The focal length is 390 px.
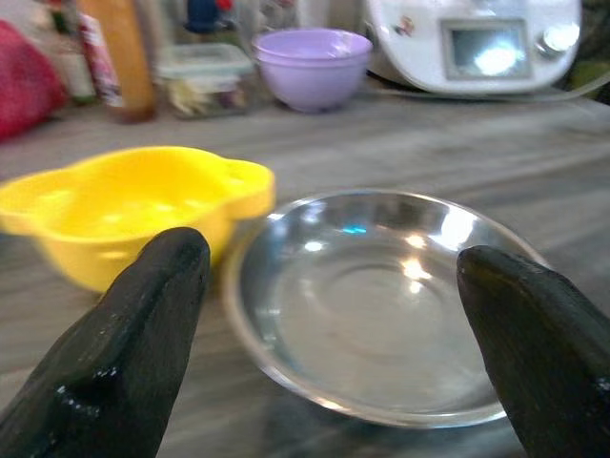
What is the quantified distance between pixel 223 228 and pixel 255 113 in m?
0.321

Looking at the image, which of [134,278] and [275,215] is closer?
[134,278]

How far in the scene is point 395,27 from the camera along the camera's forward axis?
1.645 feet

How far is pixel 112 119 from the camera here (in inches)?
18.19

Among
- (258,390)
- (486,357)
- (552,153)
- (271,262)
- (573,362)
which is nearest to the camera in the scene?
(573,362)

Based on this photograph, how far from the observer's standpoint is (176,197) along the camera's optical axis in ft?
0.846

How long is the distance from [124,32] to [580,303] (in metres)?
0.476

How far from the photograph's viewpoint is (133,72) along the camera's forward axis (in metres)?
0.433

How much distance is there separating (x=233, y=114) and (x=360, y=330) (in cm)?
36.4

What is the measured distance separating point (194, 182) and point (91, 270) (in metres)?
0.087

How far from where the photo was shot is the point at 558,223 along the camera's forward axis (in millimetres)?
288

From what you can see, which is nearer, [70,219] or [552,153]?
[70,219]

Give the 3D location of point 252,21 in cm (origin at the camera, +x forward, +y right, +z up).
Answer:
(63.4, -9.3, 34.0)

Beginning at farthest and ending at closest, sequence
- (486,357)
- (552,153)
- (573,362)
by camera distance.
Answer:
1. (552,153)
2. (486,357)
3. (573,362)

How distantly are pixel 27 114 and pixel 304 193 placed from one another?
13.09 inches

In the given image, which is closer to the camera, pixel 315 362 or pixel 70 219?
pixel 315 362

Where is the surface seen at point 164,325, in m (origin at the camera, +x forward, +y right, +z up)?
(0.071, -0.026, -0.018)

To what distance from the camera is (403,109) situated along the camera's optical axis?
1.652 feet

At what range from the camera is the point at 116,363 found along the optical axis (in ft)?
0.185

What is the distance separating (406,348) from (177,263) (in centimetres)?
14.6

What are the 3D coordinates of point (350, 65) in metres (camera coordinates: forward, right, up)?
(0.446, 0.048, 0.188)

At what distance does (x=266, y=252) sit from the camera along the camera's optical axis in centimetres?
21.5

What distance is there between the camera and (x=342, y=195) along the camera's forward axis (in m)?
0.253
